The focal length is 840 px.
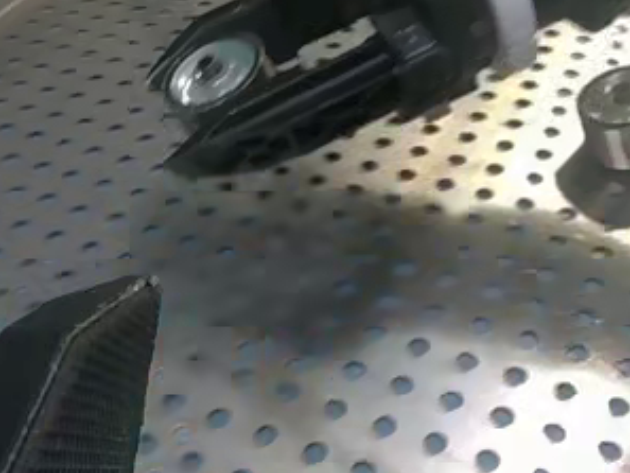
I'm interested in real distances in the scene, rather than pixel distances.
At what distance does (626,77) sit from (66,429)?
275 millimetres

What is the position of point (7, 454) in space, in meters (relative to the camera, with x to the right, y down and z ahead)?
(-0.024, 0.017, 0.067)

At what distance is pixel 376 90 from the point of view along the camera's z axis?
0.258 m

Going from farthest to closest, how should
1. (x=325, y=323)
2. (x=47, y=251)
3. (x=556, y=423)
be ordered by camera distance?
(x=47, y=251) → (x=325, y=323) → (x=556, y=423)

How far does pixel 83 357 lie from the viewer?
0.269ft

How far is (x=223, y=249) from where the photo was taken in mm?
285

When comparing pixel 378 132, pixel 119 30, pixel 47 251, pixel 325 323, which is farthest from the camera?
pixel 119 30

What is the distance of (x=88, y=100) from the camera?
1.173ft

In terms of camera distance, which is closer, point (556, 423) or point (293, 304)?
point (556, 423)

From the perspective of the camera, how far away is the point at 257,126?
260 millimetres

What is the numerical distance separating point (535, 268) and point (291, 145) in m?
0.088

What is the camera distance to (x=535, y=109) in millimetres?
333

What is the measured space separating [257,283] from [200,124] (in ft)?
0.178

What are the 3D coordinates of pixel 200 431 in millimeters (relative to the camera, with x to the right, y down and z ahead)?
(-32, 54, 233)

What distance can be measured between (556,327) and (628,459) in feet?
0.152

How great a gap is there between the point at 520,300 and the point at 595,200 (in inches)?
2.26

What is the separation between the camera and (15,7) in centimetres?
42.1

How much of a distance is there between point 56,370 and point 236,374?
0.562 feet

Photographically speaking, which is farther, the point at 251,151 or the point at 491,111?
the point at 491,111

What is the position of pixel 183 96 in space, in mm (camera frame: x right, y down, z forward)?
(-42, -45, 269)

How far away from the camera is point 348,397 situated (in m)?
0.238

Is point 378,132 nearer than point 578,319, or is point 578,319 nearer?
point 578,319

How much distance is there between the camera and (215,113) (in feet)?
0.866
